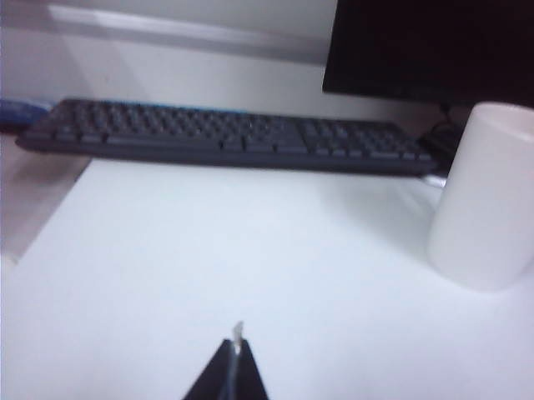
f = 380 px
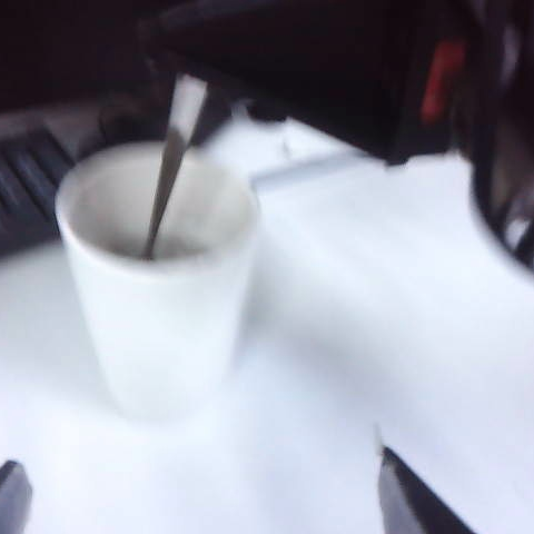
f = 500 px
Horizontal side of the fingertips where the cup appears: left
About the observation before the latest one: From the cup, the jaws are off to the left as seen in the photo.
